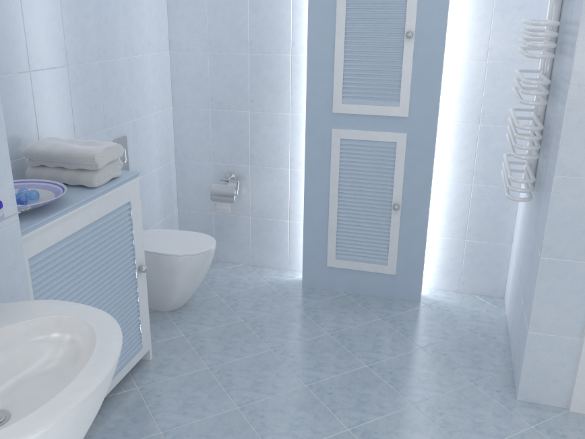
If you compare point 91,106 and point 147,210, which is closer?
point 91,106

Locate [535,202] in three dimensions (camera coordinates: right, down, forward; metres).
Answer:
(1.08, -0.07, 2.67)

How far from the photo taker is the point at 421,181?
3.22 m

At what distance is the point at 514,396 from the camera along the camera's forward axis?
2.62 meters

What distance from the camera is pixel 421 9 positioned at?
9.66ft

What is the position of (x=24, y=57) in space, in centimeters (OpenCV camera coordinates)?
(-108, -65, 238)

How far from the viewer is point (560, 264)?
2.36m

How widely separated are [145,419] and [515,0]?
2.62 metres

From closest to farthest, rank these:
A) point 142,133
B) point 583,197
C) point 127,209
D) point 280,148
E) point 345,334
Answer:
point 583,197 → point 127,209 → point 345,334 → point 142,133 → point 280,148

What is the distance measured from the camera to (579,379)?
248cm

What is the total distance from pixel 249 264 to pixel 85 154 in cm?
181

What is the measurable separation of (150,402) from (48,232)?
3.06 feet

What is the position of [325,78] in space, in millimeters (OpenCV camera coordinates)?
(176, -747, 3177)

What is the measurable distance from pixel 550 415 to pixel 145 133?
2473 mm

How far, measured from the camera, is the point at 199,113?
12.0 feet

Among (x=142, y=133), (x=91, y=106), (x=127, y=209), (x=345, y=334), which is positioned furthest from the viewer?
(x=142, y=133)

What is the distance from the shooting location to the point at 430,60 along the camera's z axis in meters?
3.01

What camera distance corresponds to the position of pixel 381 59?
307cm

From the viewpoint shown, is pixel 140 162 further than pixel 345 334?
Yes

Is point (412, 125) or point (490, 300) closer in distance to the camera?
point (412, 125)

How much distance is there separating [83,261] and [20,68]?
83cm

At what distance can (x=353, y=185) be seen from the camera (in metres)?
3.32

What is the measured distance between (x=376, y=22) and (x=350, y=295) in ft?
4.99
